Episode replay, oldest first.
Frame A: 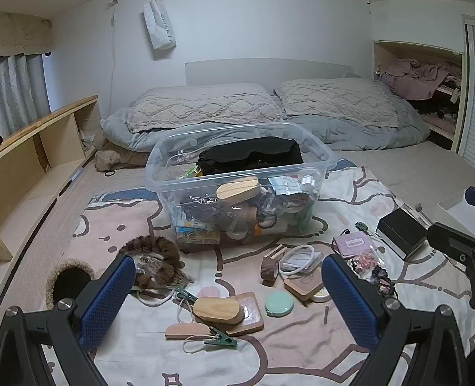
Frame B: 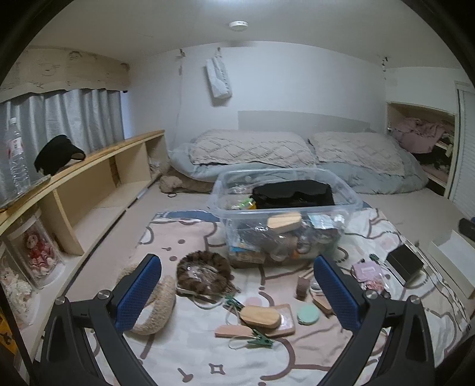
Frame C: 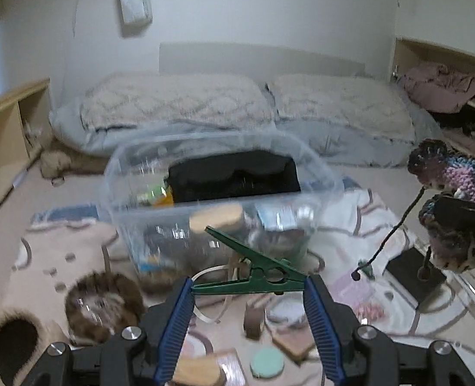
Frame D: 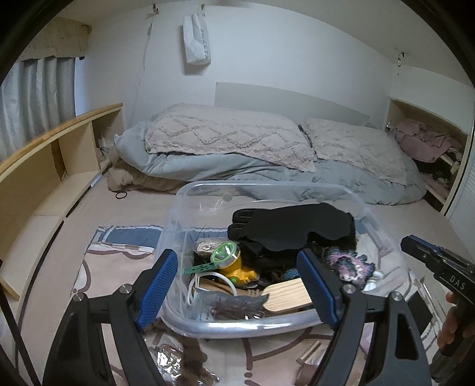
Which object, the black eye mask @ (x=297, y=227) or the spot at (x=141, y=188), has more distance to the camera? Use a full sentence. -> Comparing the black eye mask @ (x=297, y=227) with the spot at (x=141, y=188), the object at greater depth is the spot at (x=141, y=188).
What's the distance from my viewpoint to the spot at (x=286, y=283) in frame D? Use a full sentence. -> The depth of the spot at (x=286, y=283) in frame D is 0.249 meters.
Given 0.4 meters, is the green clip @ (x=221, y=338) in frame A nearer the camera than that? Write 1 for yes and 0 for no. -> 1
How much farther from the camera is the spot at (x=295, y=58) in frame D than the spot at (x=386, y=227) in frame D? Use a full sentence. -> The depth of the spot at (x=295, y=58) in frame D exceeds that of the spot at (x=386, y=227) in frame D by 0.204 meters.
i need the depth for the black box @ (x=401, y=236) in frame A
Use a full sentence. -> The estimated depth of the black box @ (x=401, y=236) in frame A from the camera is 0.404 meters.
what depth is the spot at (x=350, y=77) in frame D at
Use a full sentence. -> The spot at (x=350, y=77) in frame D appears at a camera distance of 0.850 meters.
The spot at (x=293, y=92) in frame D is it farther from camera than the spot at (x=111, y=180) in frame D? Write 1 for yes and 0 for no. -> 1
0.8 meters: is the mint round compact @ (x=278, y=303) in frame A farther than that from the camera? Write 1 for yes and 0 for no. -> 0
